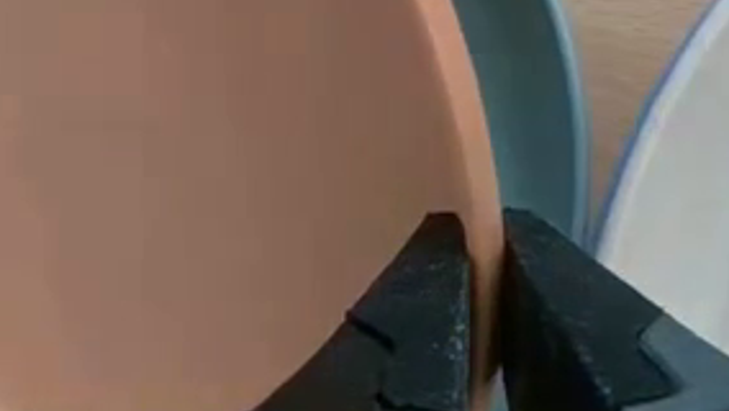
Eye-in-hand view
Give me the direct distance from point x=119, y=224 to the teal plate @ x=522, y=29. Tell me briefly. Straight-line distance, point x=119, y=224 to the teal plate @ x=522, y=29: 84 millimeters.
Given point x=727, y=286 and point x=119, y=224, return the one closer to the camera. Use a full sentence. Of point x=727, y=286 and point x=119, y=224, the one in front from the camera's view is point x=727, y=286.
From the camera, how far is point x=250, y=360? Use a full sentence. The estimated depth of point x=250, y=360 from the camera is 144 millimeters.
